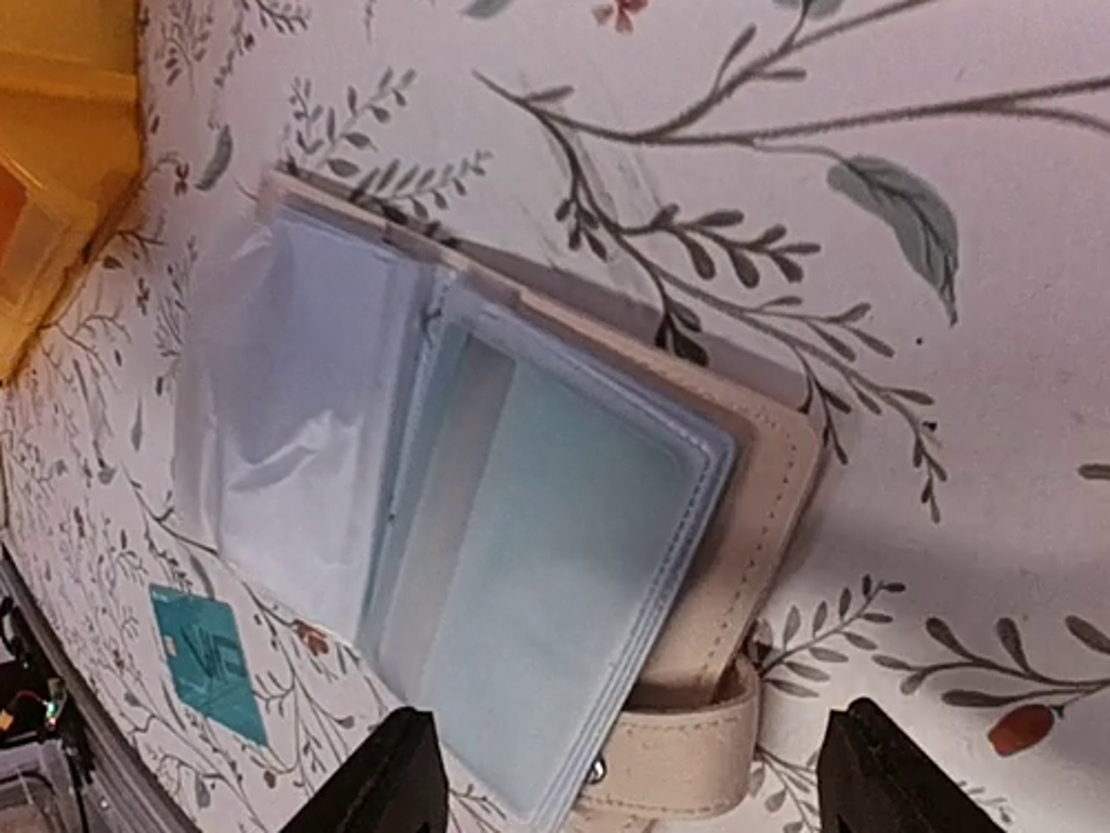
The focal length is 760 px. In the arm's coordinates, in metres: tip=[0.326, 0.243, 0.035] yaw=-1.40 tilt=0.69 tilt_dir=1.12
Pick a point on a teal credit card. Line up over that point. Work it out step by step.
Teal credit card: at (211, 683)
Where the gripper would land: (723, 668)
Offset right in the picture ≈ -0.212 m
Offset up in the picture ≈ -0.076 m
Picture right, in the arm's axes = (cos(yaw), sin(yaw)) = (cos(-1.40), sin(-1.40)) = (0.170, -0.985)
Picture up, in the arm's axes = (-sin(yaw), cos(yaw)) = (0.985, 0.170)
Move = offset right × picture right + offset up × picture up = -0.212 × (0.170, -0.985) + (-0.076) × (0.985, 0.170) = (-0.111, 0.196) m
New position = tip + move = (0.326, 0.243) + (-0.111, 0.196) = (0.215, 0.439) m
Length of the move = √((-0.111)² + 0.196²) = 0.225 m
Lined up before the move (within 0.02 m)? 0.225 ≥ 0.02, so no
